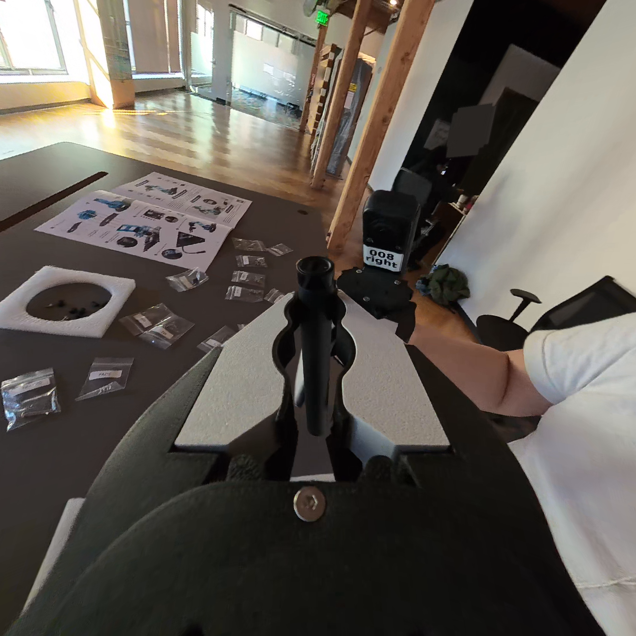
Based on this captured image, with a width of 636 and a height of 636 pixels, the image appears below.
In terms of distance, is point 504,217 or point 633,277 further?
point 504,217

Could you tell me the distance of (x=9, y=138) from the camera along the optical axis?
2.891m

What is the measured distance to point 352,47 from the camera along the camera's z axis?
3573mm

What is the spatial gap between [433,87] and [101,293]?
5.523m

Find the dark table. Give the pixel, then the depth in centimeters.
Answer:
(69, 482), 23.5 centimeters

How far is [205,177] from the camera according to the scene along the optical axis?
3.752 m

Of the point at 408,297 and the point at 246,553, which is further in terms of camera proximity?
the point at 408,297

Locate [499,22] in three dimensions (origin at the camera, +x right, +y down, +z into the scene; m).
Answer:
(2.453, -4.003, 3.609)

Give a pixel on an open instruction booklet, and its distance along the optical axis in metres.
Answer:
(144, 220), 0.555 metres

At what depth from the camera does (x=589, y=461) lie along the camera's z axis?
0.872 ft

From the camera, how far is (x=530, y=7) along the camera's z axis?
352.9 cm

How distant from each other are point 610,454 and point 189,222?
742 millimetres

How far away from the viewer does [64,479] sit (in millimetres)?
236

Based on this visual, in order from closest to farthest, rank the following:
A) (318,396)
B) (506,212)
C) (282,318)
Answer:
(282,318), (318,396), (506,212)

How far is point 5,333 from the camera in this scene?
31.5 cm

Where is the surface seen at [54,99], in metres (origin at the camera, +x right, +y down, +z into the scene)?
(-3.902, -3.226, 3.946)

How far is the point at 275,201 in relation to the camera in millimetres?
873

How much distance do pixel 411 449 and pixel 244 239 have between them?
0.645 metres

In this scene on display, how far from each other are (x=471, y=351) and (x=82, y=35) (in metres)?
7.080
